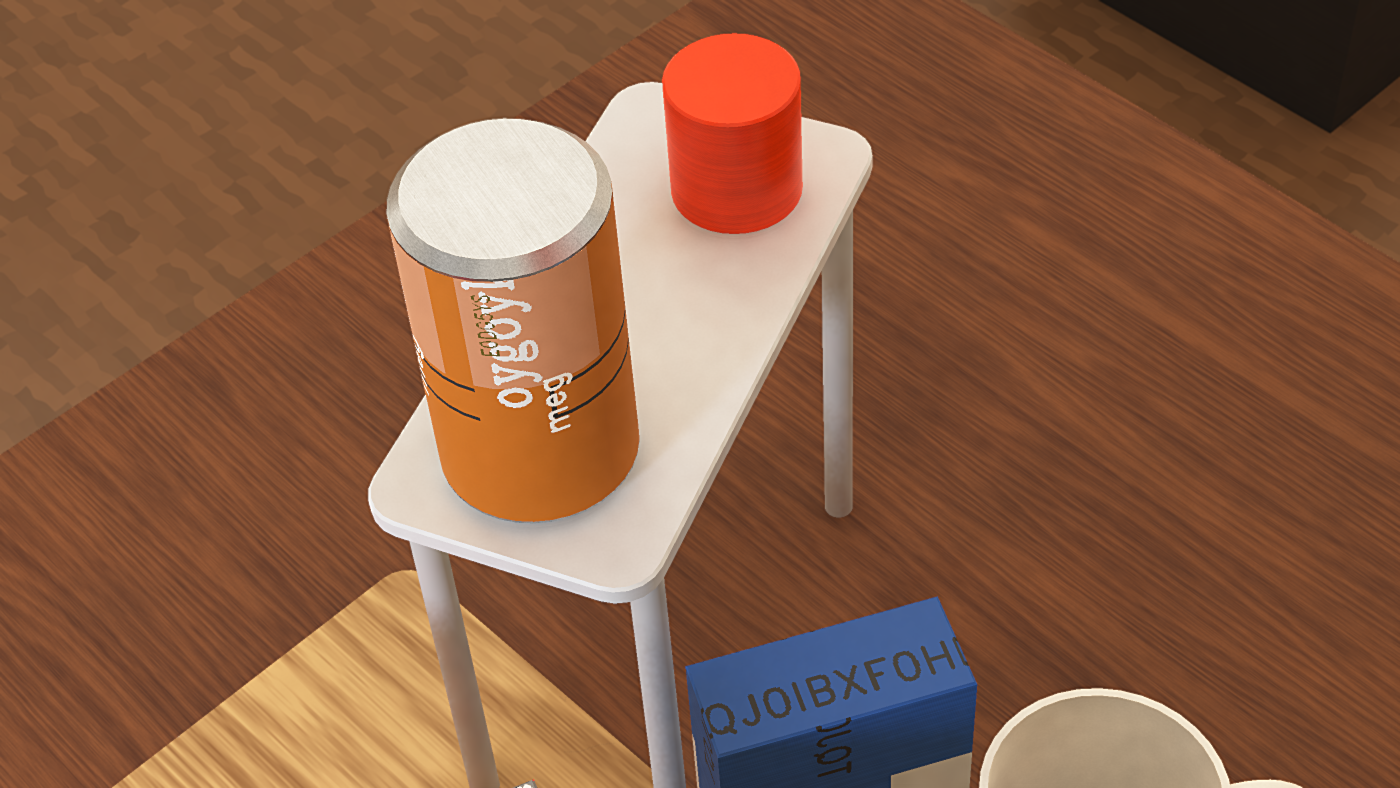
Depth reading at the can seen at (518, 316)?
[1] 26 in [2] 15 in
[1] 26 in
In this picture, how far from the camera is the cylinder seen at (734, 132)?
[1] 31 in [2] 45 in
[1] 31 in
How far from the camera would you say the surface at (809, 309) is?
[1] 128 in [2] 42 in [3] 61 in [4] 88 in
[2] 42 in
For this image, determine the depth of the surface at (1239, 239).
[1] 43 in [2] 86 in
[1] 43 in
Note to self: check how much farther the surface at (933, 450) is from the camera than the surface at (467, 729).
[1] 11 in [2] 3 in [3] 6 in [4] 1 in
[3] 6 in
